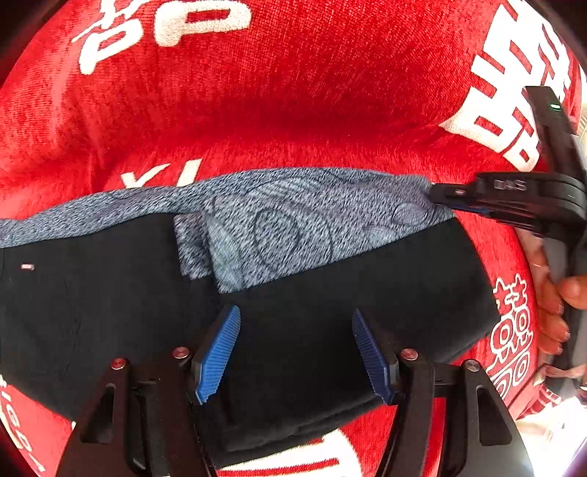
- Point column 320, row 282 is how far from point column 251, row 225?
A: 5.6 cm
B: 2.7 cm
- A
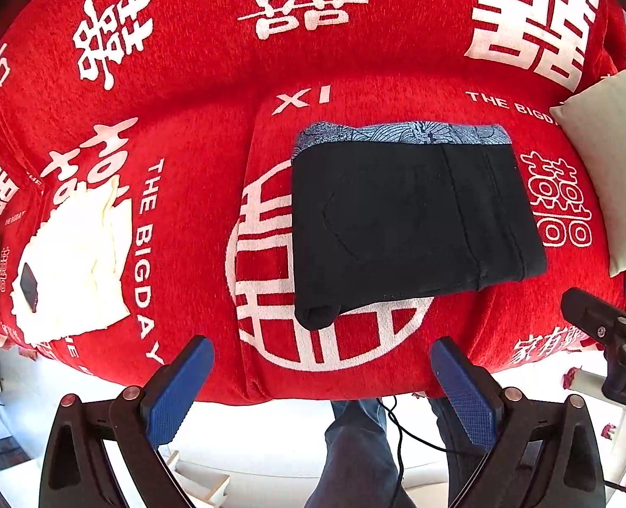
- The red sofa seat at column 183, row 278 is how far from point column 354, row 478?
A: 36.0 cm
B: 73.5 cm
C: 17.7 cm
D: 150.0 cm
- A
